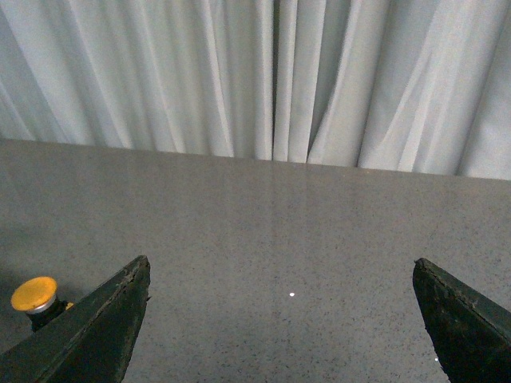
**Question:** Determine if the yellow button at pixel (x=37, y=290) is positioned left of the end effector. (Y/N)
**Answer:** Y

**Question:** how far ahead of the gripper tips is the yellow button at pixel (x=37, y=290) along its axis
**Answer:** about 137 mm

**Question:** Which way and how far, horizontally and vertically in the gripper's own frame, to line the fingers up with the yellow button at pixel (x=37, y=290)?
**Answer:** left: 215 mm; down: 159 mm

